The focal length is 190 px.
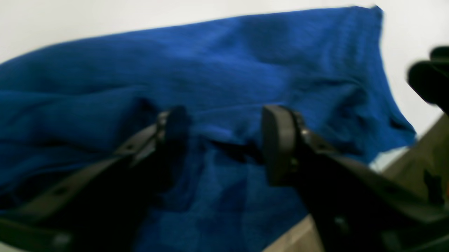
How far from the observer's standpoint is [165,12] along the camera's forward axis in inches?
5.77

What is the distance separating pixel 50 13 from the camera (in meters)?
0.122

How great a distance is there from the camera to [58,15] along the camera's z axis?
0.405 feet

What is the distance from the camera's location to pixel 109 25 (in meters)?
0.134

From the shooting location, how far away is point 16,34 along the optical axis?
0.116m
